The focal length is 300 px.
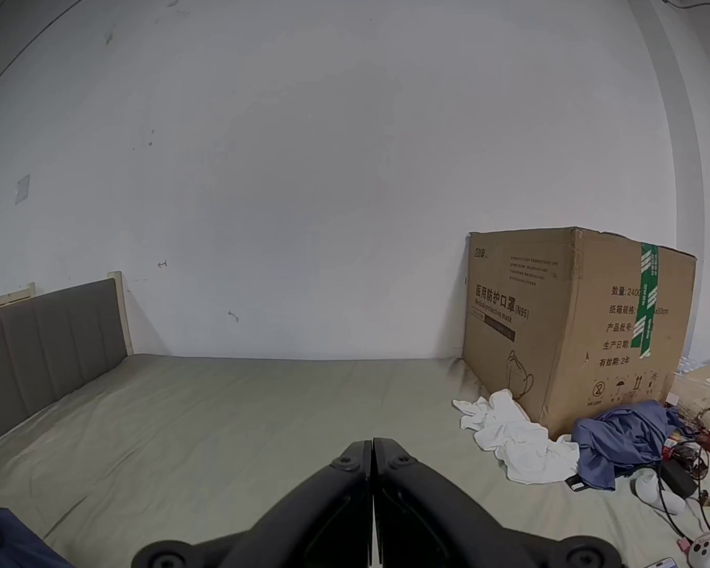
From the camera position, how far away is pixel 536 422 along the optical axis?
0.545 metres

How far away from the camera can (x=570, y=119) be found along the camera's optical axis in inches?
38.22

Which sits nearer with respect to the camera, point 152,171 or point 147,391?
point 147,391

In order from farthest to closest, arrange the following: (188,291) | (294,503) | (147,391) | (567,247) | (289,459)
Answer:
(188,291), (147,391), (289,459), (567,247), (294,503)

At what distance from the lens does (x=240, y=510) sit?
383 millimetres

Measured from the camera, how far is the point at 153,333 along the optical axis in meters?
1.144

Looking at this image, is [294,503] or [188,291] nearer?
[294,503]

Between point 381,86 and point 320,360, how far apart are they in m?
1.094

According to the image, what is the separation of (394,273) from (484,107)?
2.583ft

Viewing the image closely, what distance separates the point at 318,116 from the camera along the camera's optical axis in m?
1.024

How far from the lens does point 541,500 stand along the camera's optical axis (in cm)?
36.0

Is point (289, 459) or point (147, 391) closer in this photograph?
point (289, 459)

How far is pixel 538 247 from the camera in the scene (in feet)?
1.966

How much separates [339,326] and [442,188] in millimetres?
655

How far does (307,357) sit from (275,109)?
3.282ft

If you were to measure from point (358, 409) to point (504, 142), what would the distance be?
1.122m

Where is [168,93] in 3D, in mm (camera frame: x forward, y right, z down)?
(1005, -856, -884)

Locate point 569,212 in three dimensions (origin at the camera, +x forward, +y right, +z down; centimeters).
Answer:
(103.4, 91.3, -33.7)

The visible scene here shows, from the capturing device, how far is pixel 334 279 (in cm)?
110.3

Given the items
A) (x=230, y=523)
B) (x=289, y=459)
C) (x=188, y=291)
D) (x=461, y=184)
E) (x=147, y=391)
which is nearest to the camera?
(x=230, y=523)

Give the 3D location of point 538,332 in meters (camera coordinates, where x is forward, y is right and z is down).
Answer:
(0.589, 0.423, 0.105)

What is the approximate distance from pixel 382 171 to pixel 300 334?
0.690 metres

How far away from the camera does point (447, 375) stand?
0.932 meters
